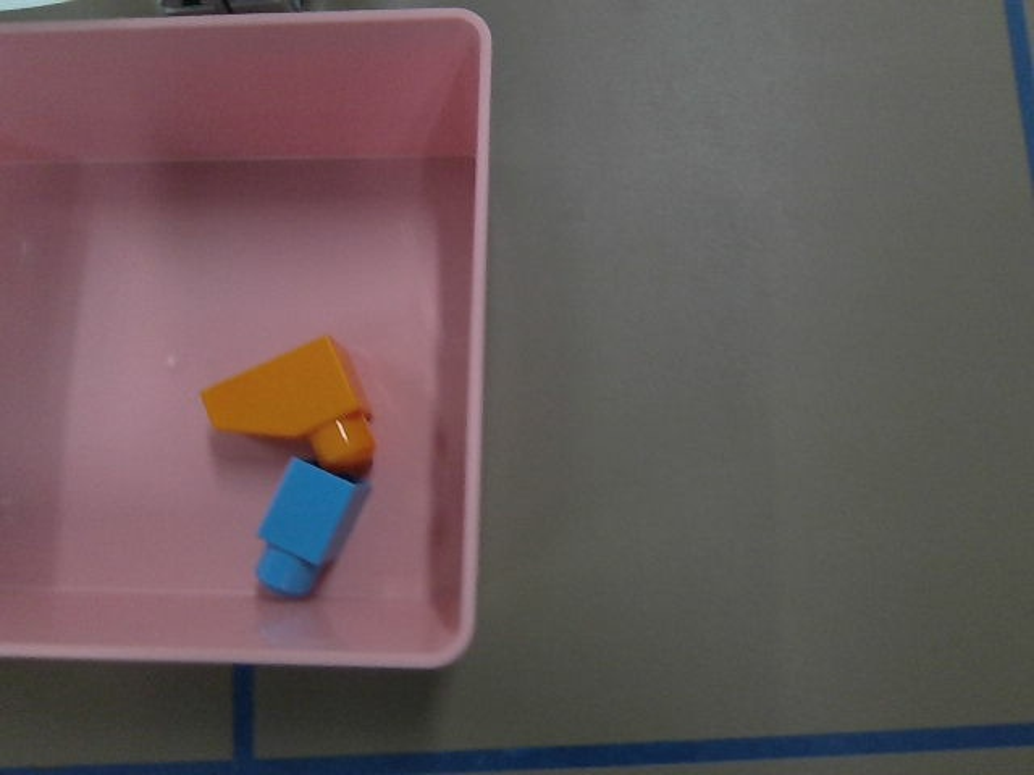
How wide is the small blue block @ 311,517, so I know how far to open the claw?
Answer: About 0.035 m, judging by the image.
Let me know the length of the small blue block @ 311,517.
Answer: It measures roughly 0.056 m.
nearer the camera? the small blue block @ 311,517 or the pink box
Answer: The small blue block is closer.
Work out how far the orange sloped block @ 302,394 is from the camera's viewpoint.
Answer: Its depth is about 0.334 m.
